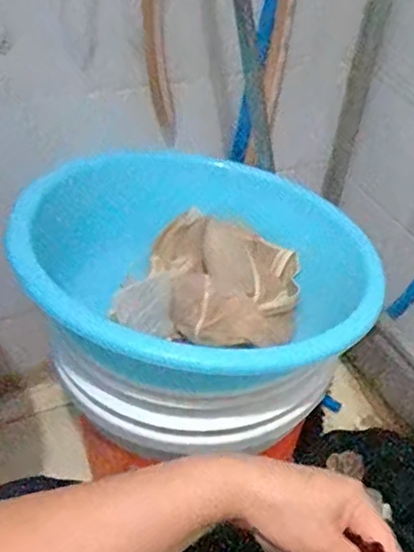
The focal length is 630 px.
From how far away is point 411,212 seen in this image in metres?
0.841

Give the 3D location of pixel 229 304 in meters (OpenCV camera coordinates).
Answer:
(0.023, 0.029, 0.603)

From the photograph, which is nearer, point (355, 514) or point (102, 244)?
point (355, 514)

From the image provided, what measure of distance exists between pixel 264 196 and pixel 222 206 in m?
0.048

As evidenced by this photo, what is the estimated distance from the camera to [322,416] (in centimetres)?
97.2

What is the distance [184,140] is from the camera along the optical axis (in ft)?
2.705

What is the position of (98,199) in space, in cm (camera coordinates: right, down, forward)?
(-10.8, -7.5, 65.2)

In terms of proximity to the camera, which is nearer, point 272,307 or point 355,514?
point 355,514

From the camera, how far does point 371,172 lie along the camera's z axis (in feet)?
2.821

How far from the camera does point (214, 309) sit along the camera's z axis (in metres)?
0.594

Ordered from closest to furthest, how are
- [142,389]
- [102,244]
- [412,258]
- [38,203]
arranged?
[142,389], [38,203], [102,244], [412,258]

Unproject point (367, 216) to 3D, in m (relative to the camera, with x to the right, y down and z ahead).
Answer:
(0.226, -0.082, 0.878)

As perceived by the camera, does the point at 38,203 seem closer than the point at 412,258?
Yes

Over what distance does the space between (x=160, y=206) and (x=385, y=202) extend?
0.331 m

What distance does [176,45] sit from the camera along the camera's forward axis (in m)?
0.740

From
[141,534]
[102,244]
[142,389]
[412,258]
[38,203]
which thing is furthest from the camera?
[412,258]

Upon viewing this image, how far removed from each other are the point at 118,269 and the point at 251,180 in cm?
17.8

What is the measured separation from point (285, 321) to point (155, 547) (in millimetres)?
334

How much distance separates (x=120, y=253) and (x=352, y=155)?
0.379m

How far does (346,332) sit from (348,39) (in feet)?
1.534

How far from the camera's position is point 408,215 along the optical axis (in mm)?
844

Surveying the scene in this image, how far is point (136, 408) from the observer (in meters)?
0.550

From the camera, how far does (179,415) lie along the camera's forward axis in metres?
0.555
